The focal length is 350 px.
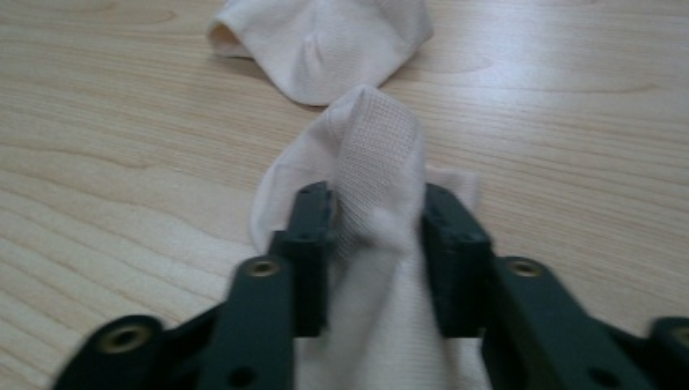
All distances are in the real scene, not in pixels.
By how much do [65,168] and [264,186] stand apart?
85 mm

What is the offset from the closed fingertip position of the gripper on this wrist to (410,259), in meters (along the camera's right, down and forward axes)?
(0.007, 0.009, -0.029)

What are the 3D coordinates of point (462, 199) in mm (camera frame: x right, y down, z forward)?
(40, 2, 119)

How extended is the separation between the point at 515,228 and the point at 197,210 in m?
0.108

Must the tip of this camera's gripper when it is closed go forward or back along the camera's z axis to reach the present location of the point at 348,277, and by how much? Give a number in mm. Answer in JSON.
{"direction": "back", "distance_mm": 25}

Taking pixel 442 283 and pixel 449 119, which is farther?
pixel 449 119

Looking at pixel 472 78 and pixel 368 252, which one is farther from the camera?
pixel 472 78

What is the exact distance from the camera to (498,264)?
0.228ft

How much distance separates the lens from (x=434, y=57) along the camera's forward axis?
16.2 cm

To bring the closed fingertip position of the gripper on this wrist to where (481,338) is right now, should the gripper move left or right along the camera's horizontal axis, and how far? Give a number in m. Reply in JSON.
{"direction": "right", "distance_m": 0.020}

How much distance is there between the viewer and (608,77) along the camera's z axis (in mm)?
149

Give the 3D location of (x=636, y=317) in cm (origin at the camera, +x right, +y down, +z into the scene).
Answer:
(8.1, 3.4, 9.8)

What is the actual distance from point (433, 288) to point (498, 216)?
5.0cm

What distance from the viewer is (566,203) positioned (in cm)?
11.8

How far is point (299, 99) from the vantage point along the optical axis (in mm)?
149

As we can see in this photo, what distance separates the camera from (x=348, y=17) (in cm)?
15.1

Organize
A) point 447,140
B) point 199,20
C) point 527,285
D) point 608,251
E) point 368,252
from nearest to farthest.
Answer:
point 527,285 → point 368,252 → point 608,251 → point 447,140 → point 199,20

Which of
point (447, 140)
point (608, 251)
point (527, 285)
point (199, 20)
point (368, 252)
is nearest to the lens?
point (527, 285)

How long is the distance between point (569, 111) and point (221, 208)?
13.9 centimetres

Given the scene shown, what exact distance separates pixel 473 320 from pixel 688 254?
84mm

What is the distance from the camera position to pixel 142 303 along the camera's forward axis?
107 millimetres

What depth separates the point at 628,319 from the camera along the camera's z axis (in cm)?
9.8

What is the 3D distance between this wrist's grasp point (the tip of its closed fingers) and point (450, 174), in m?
0.035

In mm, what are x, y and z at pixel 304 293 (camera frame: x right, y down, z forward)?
(-8, 20, 73)

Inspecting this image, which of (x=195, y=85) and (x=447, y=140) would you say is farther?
(x=195, y=85)

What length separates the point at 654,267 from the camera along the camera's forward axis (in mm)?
105

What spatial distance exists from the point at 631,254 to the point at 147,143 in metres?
0.176
